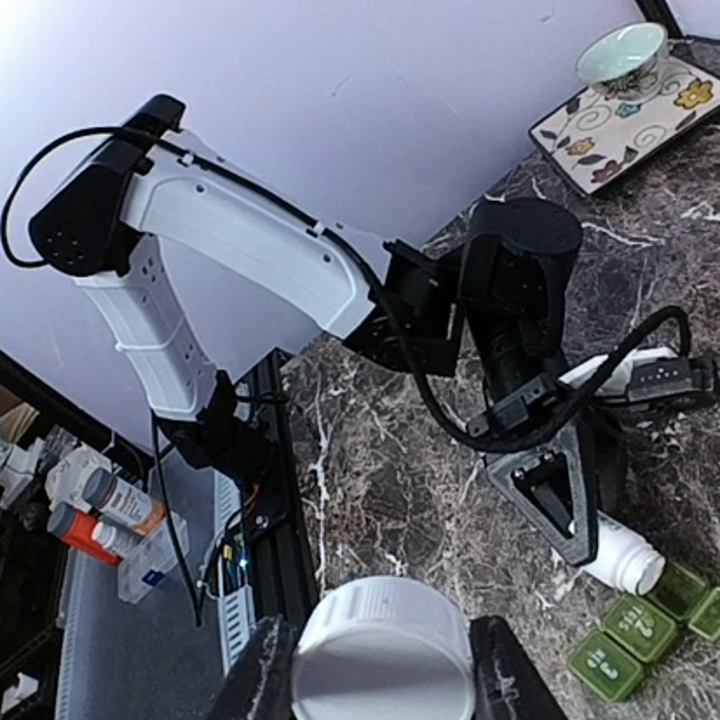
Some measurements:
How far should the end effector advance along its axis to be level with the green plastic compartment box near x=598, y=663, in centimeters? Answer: approximately 11.8 centimeters
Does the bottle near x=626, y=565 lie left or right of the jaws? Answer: right
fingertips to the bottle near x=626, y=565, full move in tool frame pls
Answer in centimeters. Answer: 13.0 centimeters to the right, 14.2 centimeters down and 14.3 centimeters forward
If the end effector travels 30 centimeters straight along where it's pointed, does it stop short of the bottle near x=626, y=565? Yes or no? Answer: no
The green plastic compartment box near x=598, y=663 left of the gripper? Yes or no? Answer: no
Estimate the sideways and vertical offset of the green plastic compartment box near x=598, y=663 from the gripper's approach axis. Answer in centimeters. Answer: 12.1 centimeters to the right and 19.7 centimeters down
